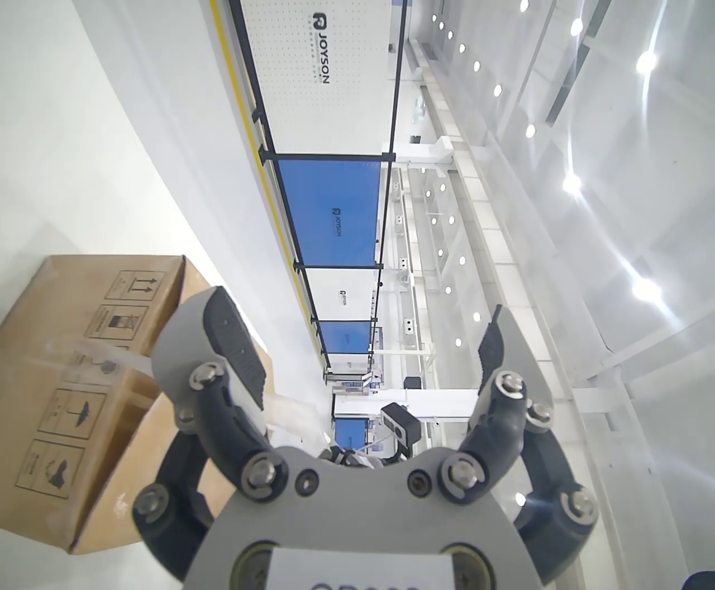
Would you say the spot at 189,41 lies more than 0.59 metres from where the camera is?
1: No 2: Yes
2: Yes
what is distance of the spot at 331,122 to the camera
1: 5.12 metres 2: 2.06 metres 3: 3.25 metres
2: 2.06 metres
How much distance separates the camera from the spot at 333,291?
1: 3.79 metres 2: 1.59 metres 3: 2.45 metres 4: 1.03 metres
1: 3.79 metres
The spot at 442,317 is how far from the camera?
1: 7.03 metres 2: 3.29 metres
1: 7.03 metres
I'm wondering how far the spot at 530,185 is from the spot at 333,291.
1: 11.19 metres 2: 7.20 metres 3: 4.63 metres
3: 4.63 metres
